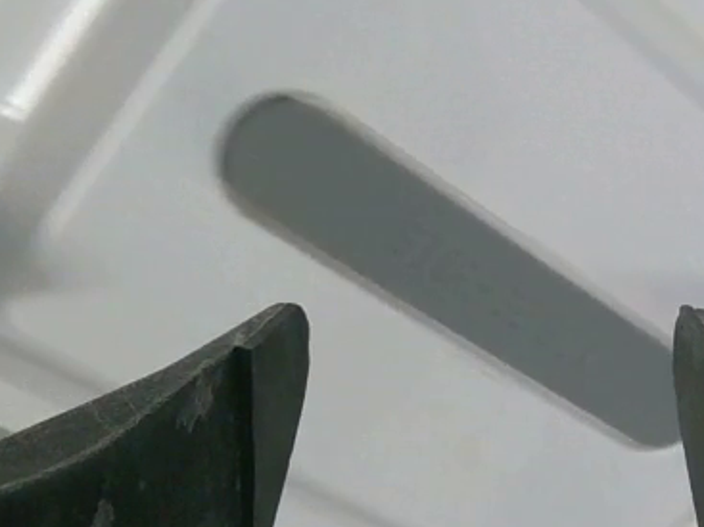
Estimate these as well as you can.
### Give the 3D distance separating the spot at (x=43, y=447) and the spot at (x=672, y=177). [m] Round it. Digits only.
0.18

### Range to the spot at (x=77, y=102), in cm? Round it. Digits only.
20

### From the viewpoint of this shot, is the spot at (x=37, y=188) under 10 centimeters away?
No

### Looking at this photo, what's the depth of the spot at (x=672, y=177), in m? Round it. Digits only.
0.22

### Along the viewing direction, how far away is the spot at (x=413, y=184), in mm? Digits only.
217

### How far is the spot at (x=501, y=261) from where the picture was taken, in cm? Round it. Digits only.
23

